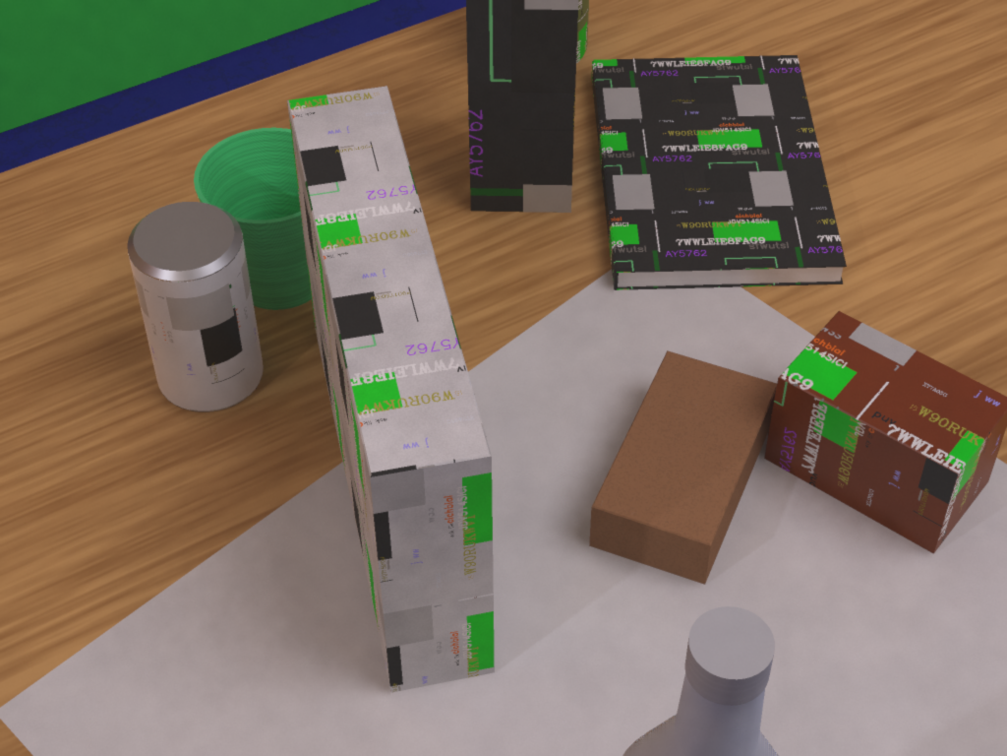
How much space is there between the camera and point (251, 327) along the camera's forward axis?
104.7 cm

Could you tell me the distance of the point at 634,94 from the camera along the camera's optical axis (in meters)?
1.249

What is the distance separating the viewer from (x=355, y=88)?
4.208 feet

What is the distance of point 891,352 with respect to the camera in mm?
1002

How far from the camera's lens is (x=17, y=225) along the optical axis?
118.5cm

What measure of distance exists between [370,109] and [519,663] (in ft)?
1.045

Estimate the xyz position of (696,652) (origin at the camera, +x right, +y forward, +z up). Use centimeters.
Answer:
(6.7, 60.2, -9.5)

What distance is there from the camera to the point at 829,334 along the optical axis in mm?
1012

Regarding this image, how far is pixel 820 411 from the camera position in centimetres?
98.6

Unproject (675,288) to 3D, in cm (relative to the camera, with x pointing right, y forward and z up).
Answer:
(11.3, 114.3, 5.9)

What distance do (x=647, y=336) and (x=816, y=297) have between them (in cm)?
11.8

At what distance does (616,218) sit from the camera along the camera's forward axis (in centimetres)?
116.3

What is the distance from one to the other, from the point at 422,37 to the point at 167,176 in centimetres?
23.4

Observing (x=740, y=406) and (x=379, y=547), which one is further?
(x=740, y=406)

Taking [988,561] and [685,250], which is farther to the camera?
[685,250]

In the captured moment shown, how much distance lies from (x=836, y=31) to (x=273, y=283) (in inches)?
19.70

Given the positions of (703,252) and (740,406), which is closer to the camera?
(740,406)

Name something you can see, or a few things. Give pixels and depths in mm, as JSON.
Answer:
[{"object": "box", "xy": [682, 467], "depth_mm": 994}]
